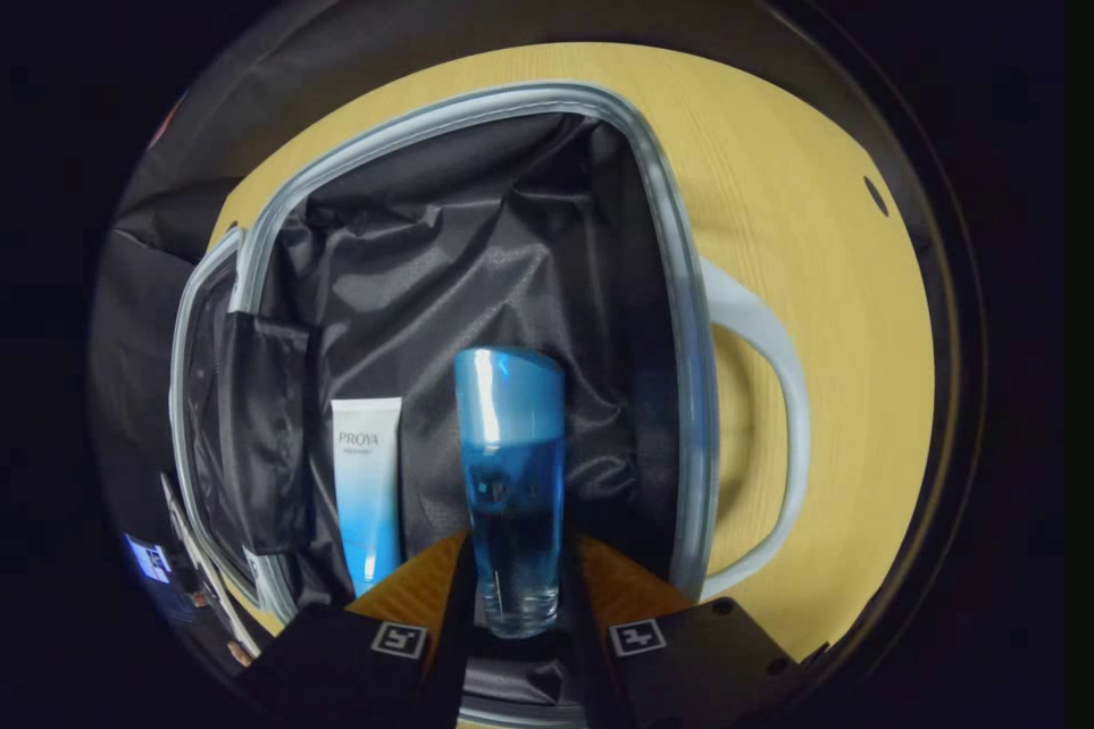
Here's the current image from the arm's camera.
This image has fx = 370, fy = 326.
open gripper how much for the blue bottle?
[A] 34 mm [B] 167 mm [C] 76 mm
Answer:
[A] 34 mm
Camera distance of the blue bottle?
[A] 244 mm [B] 121 mm [C] 60 mm
Answer:
[B] 121 mm
